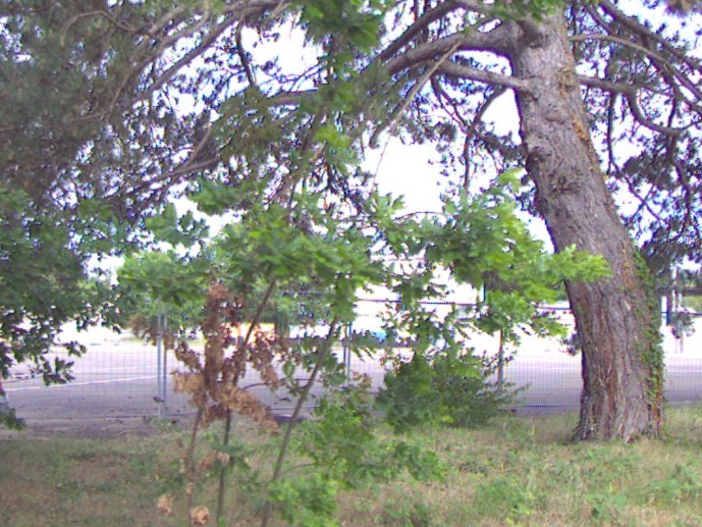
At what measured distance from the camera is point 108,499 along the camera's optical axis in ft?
23.7

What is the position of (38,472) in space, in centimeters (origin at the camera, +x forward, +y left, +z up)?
(782, 255, -164)

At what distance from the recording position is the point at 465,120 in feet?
50.0

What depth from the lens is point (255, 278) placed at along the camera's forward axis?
186 inches

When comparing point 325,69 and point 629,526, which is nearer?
point 325,69

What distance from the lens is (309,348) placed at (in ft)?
18.0

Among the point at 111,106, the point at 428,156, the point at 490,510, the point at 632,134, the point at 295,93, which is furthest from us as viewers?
the point at 428,156

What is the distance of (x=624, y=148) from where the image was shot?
16033mm

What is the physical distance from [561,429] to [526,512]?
5.09 metres

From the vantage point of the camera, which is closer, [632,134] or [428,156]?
[632,134]

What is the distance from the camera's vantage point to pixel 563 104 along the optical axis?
11460 millimetres

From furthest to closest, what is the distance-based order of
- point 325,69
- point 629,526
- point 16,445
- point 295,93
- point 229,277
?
1. point 16,445
2. point 629,526
3. point 229,277
4. point 295,93
5. point 325,69

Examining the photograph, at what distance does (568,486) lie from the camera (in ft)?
23.0

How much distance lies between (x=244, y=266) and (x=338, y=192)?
1343cm

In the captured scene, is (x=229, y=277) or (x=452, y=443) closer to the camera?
(x=229, y=277)

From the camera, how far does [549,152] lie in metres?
11.3

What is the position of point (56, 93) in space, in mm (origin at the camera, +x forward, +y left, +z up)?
(7152, 2146, 1197)

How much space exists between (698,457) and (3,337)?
231 inches

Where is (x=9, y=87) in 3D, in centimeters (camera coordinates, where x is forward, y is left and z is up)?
(794, 278, 138)

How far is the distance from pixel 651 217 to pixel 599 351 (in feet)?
19.7

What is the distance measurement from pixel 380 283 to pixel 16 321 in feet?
11.9

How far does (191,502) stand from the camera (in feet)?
24.0

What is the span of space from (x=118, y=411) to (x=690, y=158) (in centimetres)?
1006
